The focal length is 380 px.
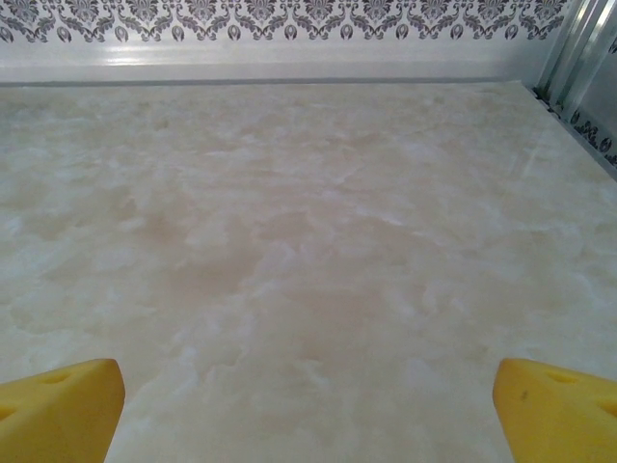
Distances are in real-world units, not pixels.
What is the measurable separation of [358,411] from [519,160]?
0.818 ft

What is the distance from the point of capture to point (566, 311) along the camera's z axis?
209 millimetres

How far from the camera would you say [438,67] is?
43.1 cm

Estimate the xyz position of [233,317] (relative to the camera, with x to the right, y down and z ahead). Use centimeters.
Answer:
(-4.1, 4.4, 20.5)

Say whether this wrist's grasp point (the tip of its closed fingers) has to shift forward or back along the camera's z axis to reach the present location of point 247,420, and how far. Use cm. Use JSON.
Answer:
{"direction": "forward", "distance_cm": 7.5}

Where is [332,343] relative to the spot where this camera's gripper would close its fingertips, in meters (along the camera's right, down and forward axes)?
(0.011, 0.020, 0.101)

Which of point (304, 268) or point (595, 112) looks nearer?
point (304, 268)

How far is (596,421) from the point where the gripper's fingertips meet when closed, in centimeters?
5.7

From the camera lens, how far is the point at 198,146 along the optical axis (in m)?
0.32

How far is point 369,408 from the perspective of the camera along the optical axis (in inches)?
6.78

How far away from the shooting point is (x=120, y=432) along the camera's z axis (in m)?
0.16

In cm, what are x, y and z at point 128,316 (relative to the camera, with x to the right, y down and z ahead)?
(-9.8, 4.4, 20.5)

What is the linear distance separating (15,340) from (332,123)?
0.923 feet

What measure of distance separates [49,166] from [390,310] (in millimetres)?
286

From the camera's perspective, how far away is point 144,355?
0.621ft

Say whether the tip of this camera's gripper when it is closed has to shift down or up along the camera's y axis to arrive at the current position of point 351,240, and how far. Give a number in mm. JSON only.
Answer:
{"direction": "up", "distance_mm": 32}

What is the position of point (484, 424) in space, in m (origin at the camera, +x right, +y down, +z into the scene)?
(0.078, 0.084, 0.167)

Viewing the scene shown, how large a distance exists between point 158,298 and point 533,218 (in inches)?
9.85

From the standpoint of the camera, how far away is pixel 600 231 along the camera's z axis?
0.25 m

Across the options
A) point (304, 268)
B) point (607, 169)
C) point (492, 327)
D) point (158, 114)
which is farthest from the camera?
point (158, 114)

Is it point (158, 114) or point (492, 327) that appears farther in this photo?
point (158, 114)

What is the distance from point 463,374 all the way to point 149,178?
0.25 meters

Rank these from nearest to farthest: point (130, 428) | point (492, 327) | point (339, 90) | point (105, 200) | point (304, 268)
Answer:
point (130, 428), point (492, 327), point (304, 268), point (105, 200), point (339, 90)

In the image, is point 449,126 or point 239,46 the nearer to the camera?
point 449,126

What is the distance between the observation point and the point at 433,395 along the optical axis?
0.18 metres

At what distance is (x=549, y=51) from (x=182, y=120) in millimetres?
407

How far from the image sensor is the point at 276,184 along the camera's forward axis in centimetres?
28.6
